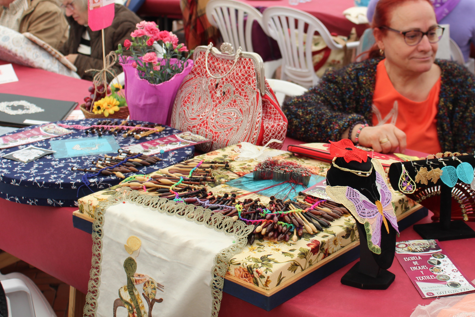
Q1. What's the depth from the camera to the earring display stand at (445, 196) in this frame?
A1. 1.33 m

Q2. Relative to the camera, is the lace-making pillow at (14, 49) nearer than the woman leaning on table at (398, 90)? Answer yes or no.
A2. no

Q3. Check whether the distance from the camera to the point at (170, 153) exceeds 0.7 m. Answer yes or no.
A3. yes

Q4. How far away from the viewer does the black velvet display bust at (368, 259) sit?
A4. 1.21 m

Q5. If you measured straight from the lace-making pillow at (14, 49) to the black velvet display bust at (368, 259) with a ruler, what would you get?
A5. 1.71 m

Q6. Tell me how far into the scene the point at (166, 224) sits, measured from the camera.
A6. 1.25 m

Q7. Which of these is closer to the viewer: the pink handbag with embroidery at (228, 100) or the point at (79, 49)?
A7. the pink handbag with embroidery at (228, 100)

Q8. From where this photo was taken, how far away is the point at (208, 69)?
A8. 1.70 m

